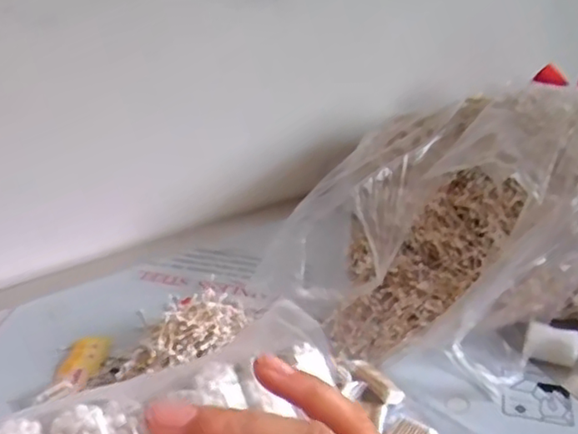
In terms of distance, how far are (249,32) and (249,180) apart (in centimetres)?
28.6

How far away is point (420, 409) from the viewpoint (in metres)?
0.863

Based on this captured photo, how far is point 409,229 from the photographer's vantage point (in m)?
1.115

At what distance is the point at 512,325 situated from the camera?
949 mm

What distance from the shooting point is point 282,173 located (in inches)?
50.31

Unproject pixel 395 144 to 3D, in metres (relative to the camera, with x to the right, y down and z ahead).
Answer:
(0.202, -0.136, 1.223)

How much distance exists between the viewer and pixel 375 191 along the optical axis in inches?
41.83

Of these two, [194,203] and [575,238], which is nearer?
[575,238]

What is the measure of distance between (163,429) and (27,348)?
881mm

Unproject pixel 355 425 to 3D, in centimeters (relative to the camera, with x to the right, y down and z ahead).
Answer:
(2.3, 7.2, 22.1)

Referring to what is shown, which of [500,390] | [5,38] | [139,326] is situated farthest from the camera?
[5,38]

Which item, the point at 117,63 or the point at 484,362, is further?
the point at 117,63

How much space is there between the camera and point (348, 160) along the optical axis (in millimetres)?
1256

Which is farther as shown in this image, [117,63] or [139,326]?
[117,63]

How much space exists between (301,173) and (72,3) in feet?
1.677

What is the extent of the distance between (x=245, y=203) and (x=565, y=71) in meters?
0.718

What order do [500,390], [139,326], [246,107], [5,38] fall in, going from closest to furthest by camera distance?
1. [500,390]
2. [139,326]
3. [5,38]
4. [246,107]

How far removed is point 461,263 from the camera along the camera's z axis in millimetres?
1088

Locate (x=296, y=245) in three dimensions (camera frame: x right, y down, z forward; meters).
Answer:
(0.012, 0.046, 1.036)

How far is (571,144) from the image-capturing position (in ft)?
3.420

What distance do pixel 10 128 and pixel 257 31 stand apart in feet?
1.611

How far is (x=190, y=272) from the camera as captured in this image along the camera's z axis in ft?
3.762

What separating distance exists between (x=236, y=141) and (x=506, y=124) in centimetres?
50.6
